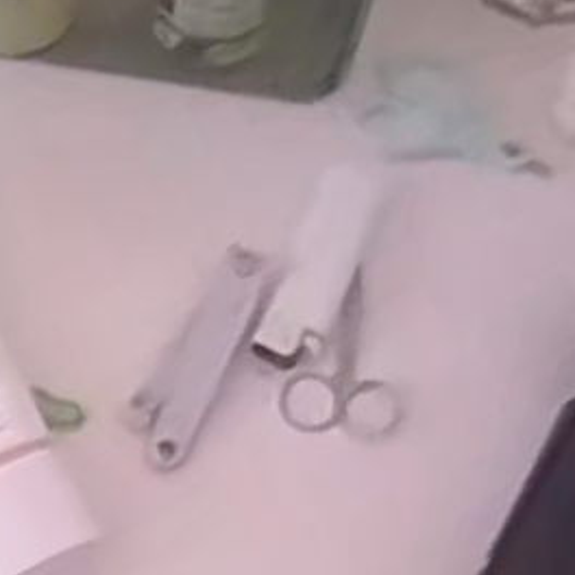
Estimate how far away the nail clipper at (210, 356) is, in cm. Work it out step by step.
Opposite edges: (251, 250), (147, 459)
Real size ≈ 6.9 cm
Size in the image = √((251 − 147)² + (459 − 250)²) = 233 px
Focal length ≈ 1410 px
Depth = focal length × real size ÷ size in the image = 1410 × 6.9 ÷ 233 = 41.8 cm
